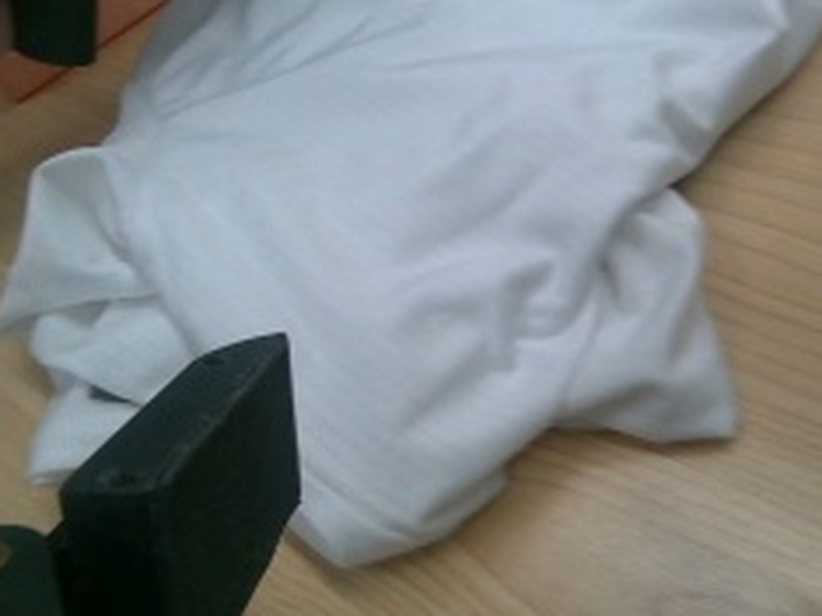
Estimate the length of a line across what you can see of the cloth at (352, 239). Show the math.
Real size: about 15.3 cm
Edge pixels: (22, 239), (701, 239)
Size in the image = 701 - 22 = 679 px
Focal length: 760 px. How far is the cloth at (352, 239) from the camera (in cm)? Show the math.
Distance from the camera = focal length * real size / size in the image = 760 * 15.3 / 679 = 17.1 cm
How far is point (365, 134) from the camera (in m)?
0.181
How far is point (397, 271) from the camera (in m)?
0.158
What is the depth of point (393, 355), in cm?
14.8
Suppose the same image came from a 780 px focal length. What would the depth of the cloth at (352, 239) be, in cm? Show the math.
Distance from the camera = focal length * real size / size in the image = 780 * 15.3 / 679 = 17.6 cm
